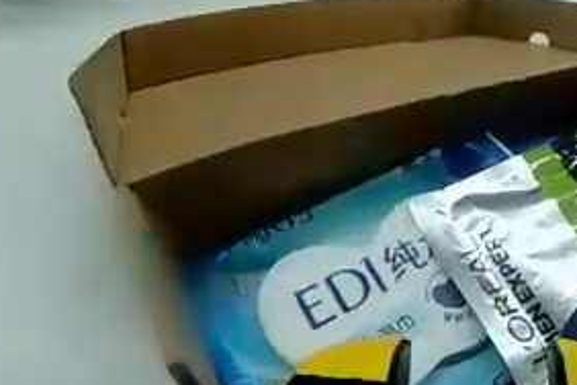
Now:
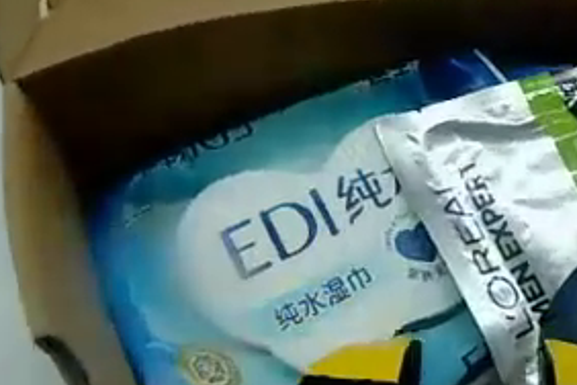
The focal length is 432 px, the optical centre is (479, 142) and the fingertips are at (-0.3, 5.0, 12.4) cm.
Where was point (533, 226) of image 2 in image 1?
[542, 273]
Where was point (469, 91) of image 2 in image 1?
[483, 168]
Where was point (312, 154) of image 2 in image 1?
[361, 231]
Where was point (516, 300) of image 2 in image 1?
[532, 333]
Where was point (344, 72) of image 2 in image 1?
[382, 162]
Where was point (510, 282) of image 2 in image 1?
[526, 320]
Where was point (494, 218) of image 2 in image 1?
[510, 270]
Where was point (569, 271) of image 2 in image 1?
[576, 306]
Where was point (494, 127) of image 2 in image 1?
[506, 195]
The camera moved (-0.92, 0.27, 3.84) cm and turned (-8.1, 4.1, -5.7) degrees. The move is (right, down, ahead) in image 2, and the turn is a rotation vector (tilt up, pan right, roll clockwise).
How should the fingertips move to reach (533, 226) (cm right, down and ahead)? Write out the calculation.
Match in image 1: (542, 273)
Lens distortion: small
Corrected for the turn = (542, 273) rotated by (8.1, -4.1, 5.7) degrees = (499, 212)
Shift in x = 499 - 533 = -34 px
Pixels from centre = 499 - 479 = 20 px
Depth = (focal length * move right - pixels from centre * move ahead) / shift = (432 * (-0.92) - 20 * 3.84) / (-34) = (-397.44 - 76.8) / (-34) = -474.24 / (-34) = 13.9 cm
Right of the camera = (x - centre x) * depth / focal length = (533 - 479) * 13.9 / 432 = 1.7 cm
Down from the camera = (y - centre y) * depth / focal length = (226 - 142) * 13.9 / 432 = 2.7 cm
From the fingertips = (right, down, depth) - fingertips = (1.7, 2.7, 13.9) - (-0.3, 5.0, 12.4) = (2.0, -2.3, 1.5) cm
If I closed now, would that point be between the fingertips? no
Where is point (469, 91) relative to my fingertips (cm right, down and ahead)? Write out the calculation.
Match in image 1: (483, 168)
Lens distortion: small
Corrected for the turn = (483, 168) rotated by (8.1, -4.1, 5.7) degrees = (452, 106)
Shift in x = 452 - 469 = -17 px
Pixels from centre = 452 - 479 = -27 px
Depth = (focal length * move right - pixels from centre * move ahead) / shift = (432 * (-0.92) - (-27) * 3.84) / (-17) = (-397.44 - (-103.68)) / (-17) = -293.76 / (-17) = 17.3 cm
Right of the camera = (x - centre x) * depth / focal length = (469 - 479) * 17.3 / 432 = -0.4 cm
Down from the camera = (y - centre y) * depth / focal length = (91 - 142) * 17.3 / 432 = -2.0 cm
From the fingertips = (right, down, depth) - fingertips = (-0.4, -2.0, 17.3) - (-0.3, 5.0, 12.4) = (-0.1, -7.0, 4.9) cm
If I closed now, would that point be between the fingertips? no
